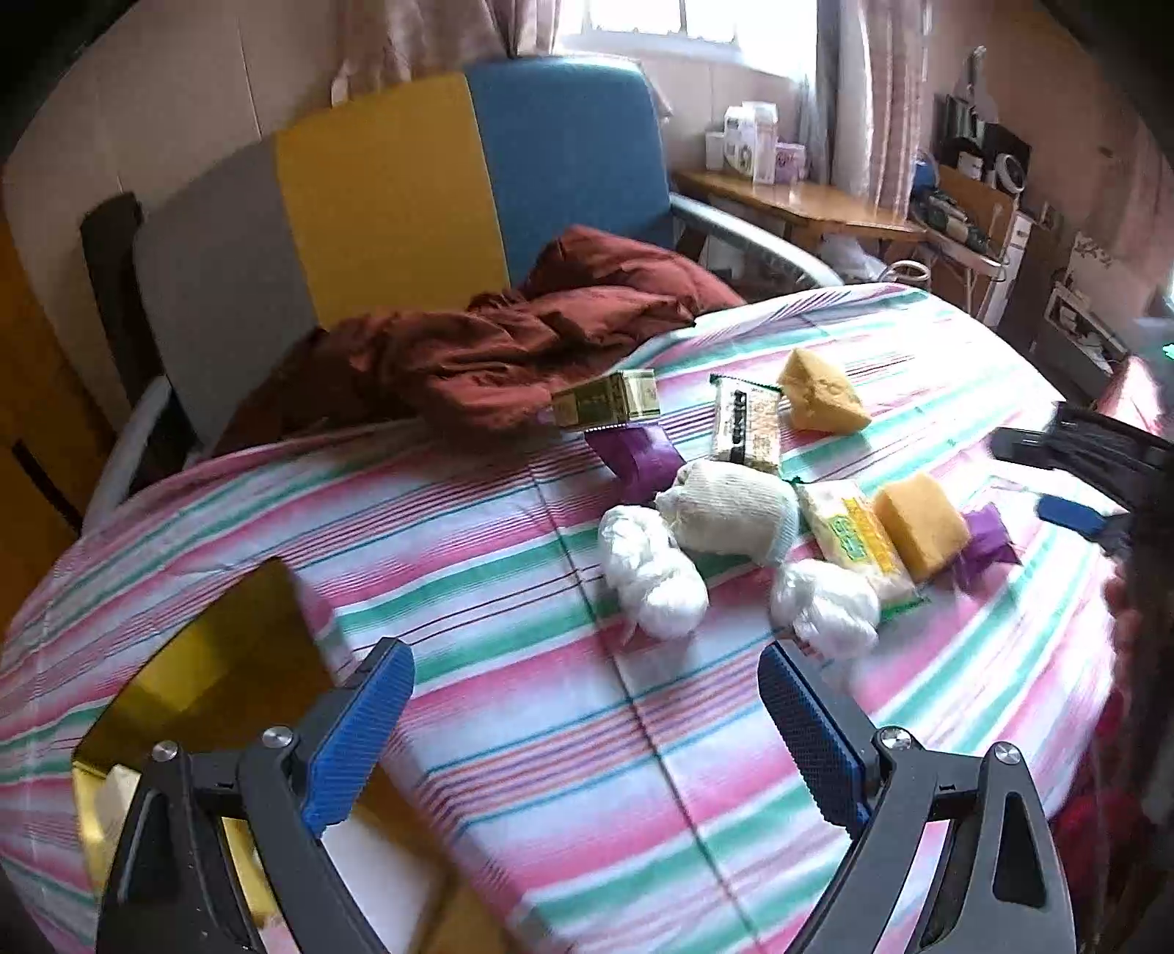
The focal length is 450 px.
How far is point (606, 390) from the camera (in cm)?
26.6
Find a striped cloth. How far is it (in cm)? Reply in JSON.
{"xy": [621, 796], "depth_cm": 17.4}
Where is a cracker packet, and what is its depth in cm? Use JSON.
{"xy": [853, 541], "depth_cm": 23.3}
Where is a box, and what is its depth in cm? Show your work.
Position in the image: (625, 395)
Edges: (601, 377), (608, 425)
Size in the image = √((608 − 601)² + (425 − 377)²) = 49 px
Real size ≈ 3.0 cm
Depth = focal length × real size / size in the image = 450 × 3.0 / 49 = 27.6 cm
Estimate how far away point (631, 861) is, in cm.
15.4
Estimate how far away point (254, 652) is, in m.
0.22
